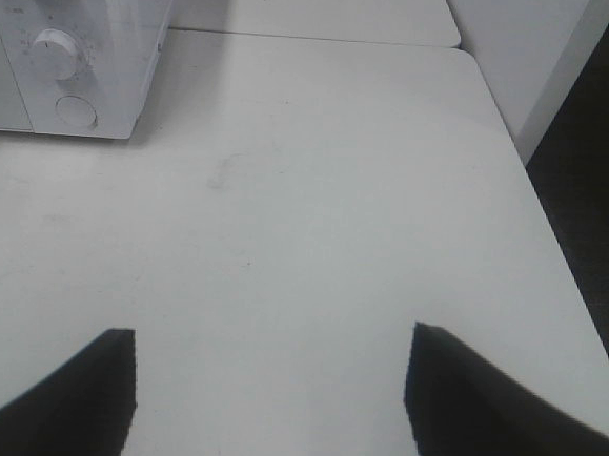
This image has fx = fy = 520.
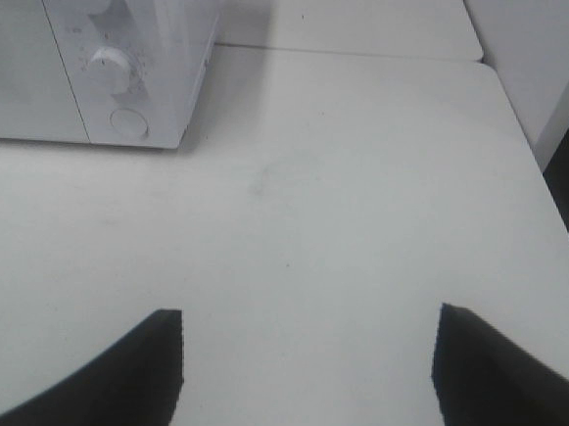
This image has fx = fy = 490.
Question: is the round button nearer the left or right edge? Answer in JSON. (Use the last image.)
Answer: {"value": "left"}

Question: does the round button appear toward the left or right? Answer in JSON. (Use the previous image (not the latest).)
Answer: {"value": "left"}

